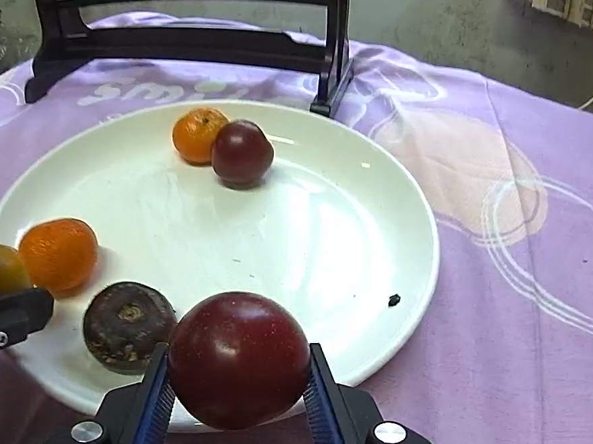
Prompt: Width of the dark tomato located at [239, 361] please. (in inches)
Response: roughly 1.4in

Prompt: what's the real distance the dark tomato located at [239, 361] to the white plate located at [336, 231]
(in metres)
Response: roughly 0.163m

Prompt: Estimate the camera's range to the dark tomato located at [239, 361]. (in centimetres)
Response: roughly 9.0cm

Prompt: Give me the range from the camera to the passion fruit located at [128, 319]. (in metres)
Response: roughly 0.171m

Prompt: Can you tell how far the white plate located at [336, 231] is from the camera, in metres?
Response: roughly 0.239m

